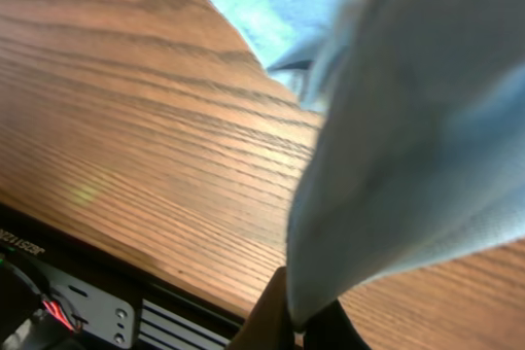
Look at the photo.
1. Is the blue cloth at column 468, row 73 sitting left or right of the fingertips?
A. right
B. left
A. right
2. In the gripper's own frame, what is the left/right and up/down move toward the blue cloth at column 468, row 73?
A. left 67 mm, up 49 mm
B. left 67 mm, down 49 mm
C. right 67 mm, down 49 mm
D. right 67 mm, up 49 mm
D. right 67 mm, up 49 mm
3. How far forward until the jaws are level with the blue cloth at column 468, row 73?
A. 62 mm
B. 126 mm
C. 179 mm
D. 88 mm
A. 62 mm
